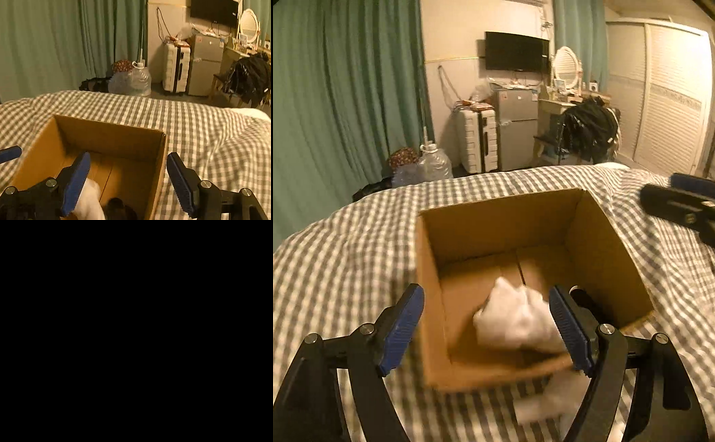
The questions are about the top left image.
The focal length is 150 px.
What's the distance from my viewpoint to the open cardboard box at <104, 136>?
about 0.271m
how far between the spot at <78, 58> and the blurred white sock at <90, 210>
about 1.977m
How far back from the spot at <12, 106> is the small fridge at <204, 63> along the optical axis?
about 1.252m
Between the black glossy container at <122, 217> and the spot at <120, 106>, what's the distance?
about 0.305m
Any idea how far the open cardboard box at <104, 136> is from the white suitcase at <175, 68>?
about 1.537m
Please give distance of the small fridge at <204, 63> from the spot at <36, 118>.
about 1.732m
please estimate depth for the spot at <120, 106>
about 0.436m
How far is the spot at <94, 49> located from the spot at <102, 127>?
about 2.011m
